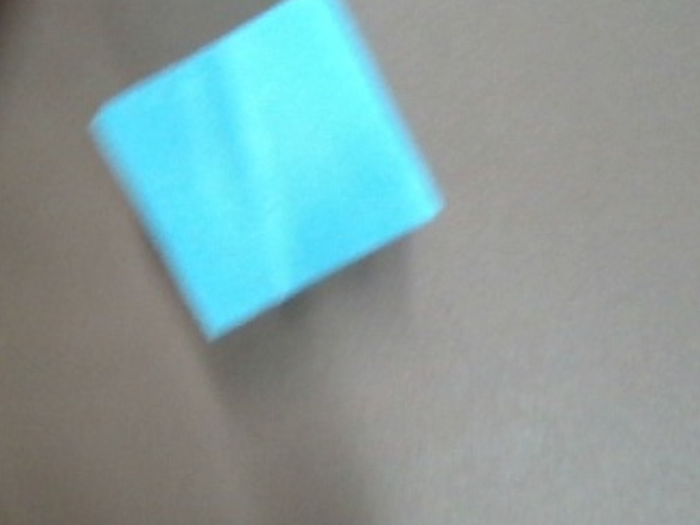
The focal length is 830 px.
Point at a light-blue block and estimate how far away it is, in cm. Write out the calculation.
Position in the image: (268, 159)
Endpoints: (146, 226), (388, 93)
Span in pixels = √((388 - 146)² + (226 - 93)²) = 276 px
True span ≈ 6.3 cm
Distance from the camera = focal length × true span / span in pixels = 830 × 6.3 / 276 = 18.9 cm
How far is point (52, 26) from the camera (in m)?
0.245
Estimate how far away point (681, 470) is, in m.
0.252
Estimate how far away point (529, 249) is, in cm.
24.5
